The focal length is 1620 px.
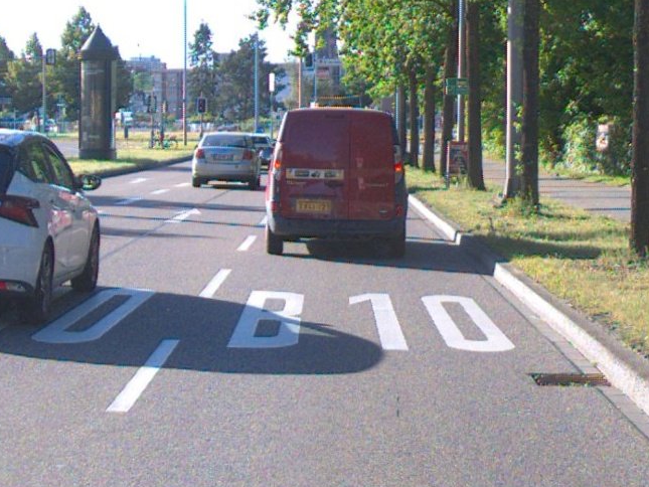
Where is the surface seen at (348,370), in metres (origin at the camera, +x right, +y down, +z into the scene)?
(0.15, 0.76, 10.27)

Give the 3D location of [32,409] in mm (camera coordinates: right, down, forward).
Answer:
(-1550, 833, 8796)

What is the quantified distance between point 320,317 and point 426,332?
119 centimetres

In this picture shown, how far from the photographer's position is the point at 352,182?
19.3 meters

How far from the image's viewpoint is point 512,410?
9059 millimetres

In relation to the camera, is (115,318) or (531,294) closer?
(115,318)

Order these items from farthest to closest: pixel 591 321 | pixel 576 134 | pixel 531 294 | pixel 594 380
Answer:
pixel 576 134, pixel 531 294, pixel 591 321, pixel 594 380

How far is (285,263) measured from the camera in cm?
1834

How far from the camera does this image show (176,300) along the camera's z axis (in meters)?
14.2

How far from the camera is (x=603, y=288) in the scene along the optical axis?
13.8 meters

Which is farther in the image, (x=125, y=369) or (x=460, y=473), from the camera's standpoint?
(x=125, y=369)

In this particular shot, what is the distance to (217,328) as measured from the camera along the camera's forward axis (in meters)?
12.2

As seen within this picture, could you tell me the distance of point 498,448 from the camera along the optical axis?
794 cm

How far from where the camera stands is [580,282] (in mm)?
14588

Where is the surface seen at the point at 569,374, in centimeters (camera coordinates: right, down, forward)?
(156, 79, 1036)

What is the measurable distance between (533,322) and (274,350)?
2769 mm

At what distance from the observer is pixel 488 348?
1135cm

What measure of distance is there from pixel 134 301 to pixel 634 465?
23.0 feet

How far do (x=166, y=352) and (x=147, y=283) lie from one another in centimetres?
461

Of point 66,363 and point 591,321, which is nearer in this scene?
point 66,363

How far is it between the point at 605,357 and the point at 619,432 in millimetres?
2663

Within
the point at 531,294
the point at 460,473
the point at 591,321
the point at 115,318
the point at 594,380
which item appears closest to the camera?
the point at 460,473

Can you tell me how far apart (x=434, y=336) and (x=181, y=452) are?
4666 mm
